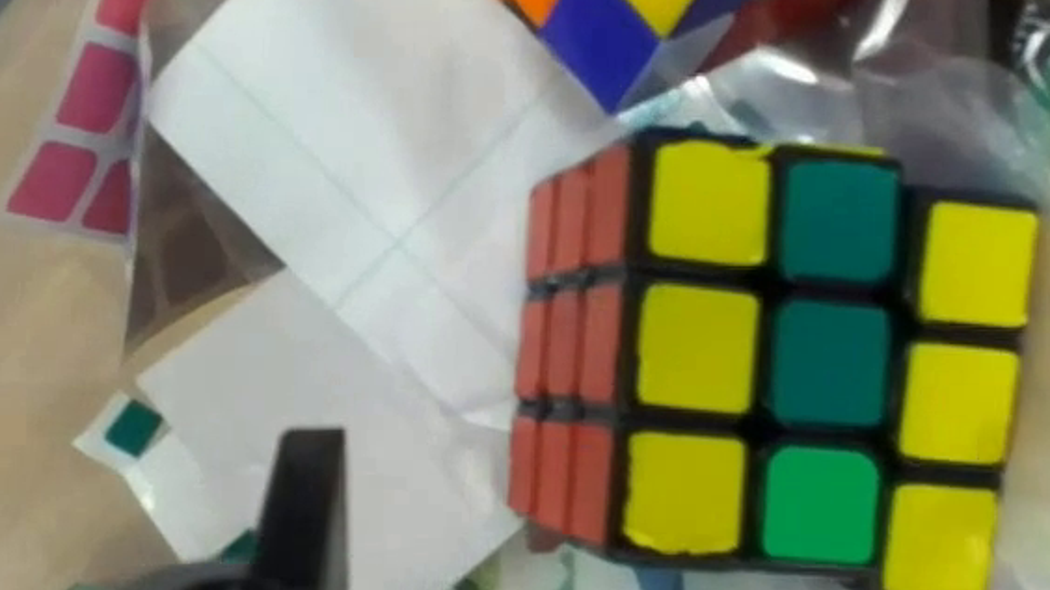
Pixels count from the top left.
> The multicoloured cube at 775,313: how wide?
The multicoloured cube at 775,313: about 7.2 centimeters.
